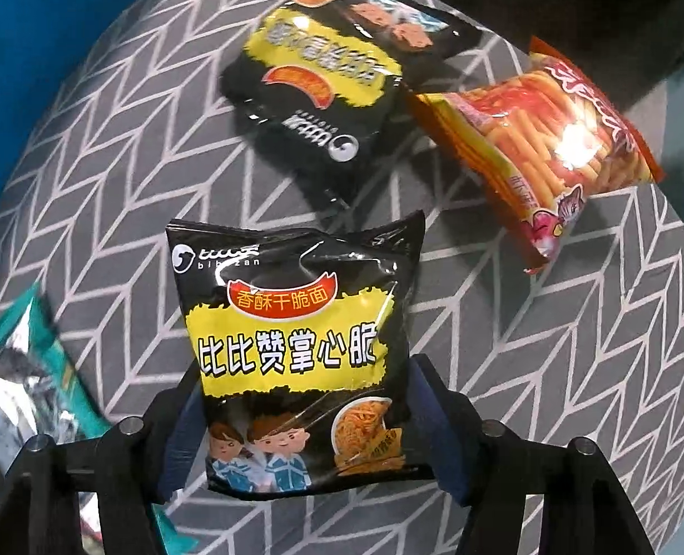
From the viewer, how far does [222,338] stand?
9.4 centimetres

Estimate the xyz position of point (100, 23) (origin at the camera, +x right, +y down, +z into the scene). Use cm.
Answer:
(-14.9, -16.5, 13.2)

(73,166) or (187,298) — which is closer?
(187,298)

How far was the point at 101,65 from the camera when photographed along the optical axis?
0.436ft

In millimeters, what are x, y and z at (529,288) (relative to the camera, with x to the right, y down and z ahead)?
(73, 4, 120)

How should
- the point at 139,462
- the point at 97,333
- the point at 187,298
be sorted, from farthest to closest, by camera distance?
1. the point at 97,333
2. the point at 187,298
3. the point at 139,462

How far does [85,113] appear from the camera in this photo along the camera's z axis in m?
0.130

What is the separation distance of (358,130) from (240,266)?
0.191 feet

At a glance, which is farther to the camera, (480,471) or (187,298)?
(187,298)

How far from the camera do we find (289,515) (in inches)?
4.41

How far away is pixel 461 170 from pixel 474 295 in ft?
0.159

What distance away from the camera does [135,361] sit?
11.9cm

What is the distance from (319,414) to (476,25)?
7.50 inches

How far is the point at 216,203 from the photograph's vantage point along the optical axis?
124 mm

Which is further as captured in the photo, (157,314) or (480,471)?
(157,314)

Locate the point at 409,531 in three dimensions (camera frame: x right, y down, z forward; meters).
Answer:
(0.030, 0.104, 0.111)

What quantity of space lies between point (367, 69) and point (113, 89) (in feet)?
0.439

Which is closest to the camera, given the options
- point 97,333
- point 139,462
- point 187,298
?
point 139,462

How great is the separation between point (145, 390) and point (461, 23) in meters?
0.199

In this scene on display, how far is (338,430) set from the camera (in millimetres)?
98

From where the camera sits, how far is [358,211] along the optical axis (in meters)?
0.123

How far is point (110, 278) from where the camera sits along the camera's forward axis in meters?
0.122

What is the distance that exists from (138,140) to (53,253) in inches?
2.75
